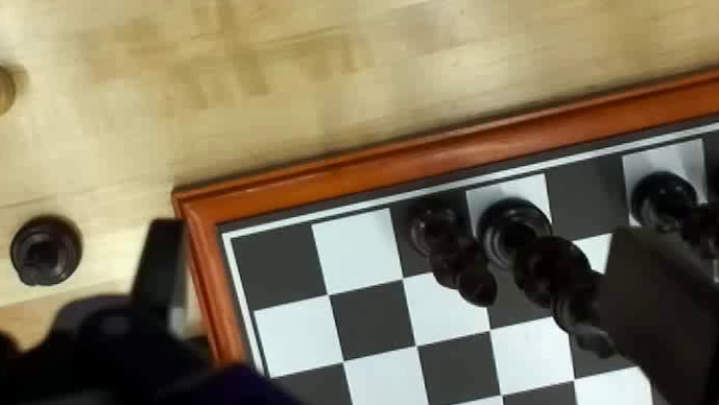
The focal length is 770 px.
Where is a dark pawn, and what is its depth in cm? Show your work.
Pixel: (46, 252)
Opposite edges: (9, 250), (81, 250)
Span in the image = 81 - 9 = 72 px
Real span ≈ 3.7 cm
Distance = focal length × real span / span in the image = 770 × 3.7 / 72 = 39.6 cm
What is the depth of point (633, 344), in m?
0.147
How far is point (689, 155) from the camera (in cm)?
38.8
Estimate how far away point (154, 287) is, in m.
0.129
